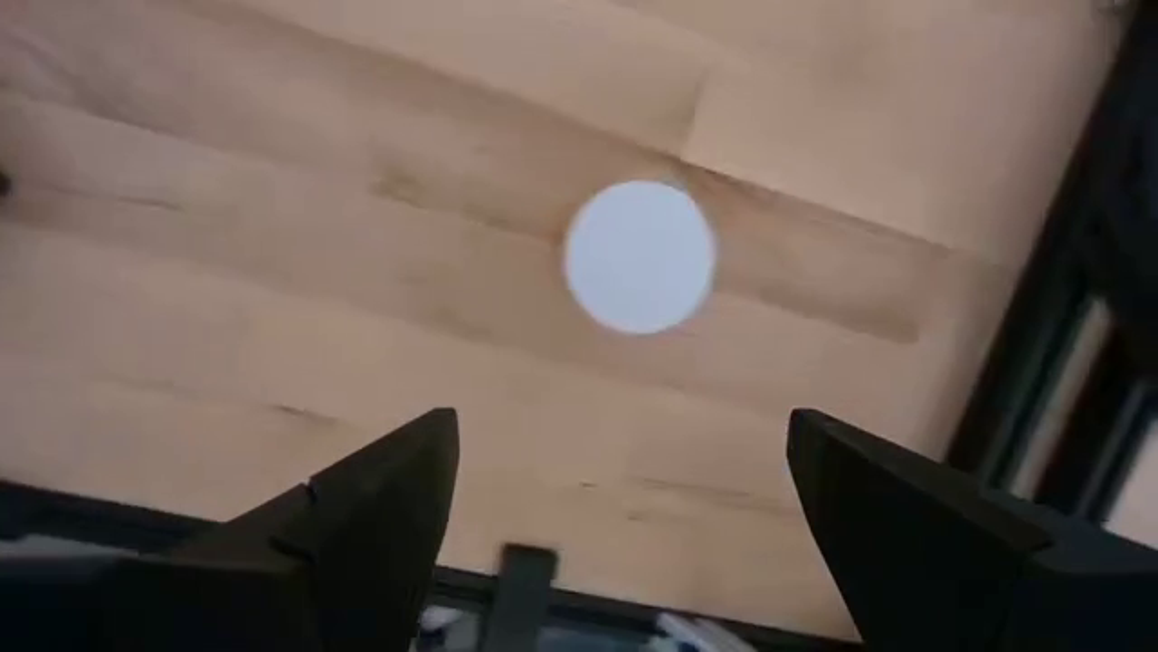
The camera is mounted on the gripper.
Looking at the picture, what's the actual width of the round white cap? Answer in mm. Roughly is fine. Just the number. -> 44
